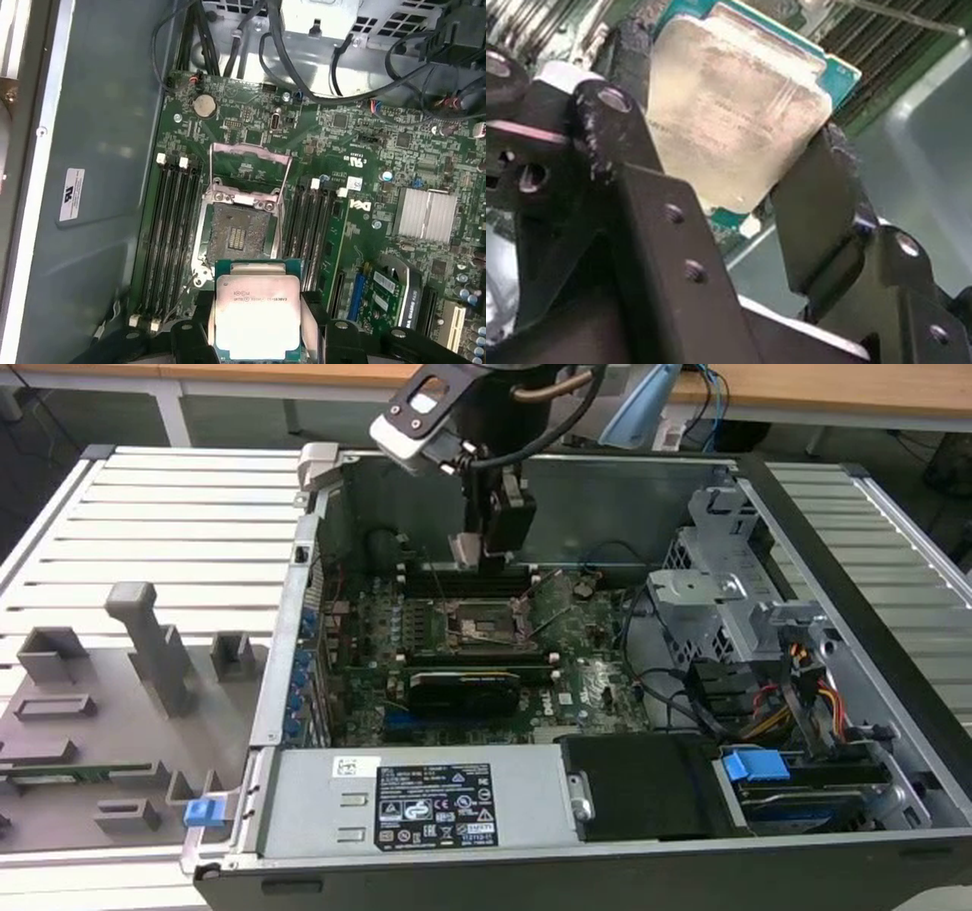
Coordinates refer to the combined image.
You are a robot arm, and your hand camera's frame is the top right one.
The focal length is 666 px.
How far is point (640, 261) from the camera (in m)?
0.077
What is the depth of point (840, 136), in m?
0.151
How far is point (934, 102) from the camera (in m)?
0.280
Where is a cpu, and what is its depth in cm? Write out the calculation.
Pixel: (735, 102)
Endpoints: (650, 59), (799, 152)
Size in pixels = √((799 − 650)² + (152 − 59)²) = 176 px
Actual size ≈ 4.0 cm
Distance = focal length × actual size / size in pixels = 666 × 4.0 / 176 = 15.1 cm
